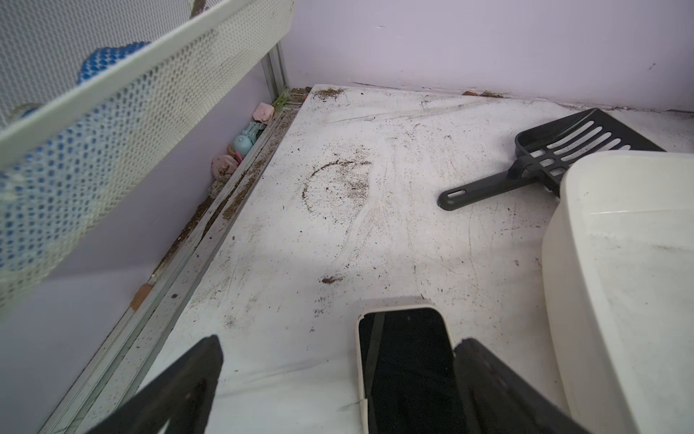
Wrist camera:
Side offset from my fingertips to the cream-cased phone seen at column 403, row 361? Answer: Right: 4.7 cm.
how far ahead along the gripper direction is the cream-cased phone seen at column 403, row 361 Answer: 5.5 cm.
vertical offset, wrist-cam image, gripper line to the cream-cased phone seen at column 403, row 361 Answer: Down: 8.9 cm.
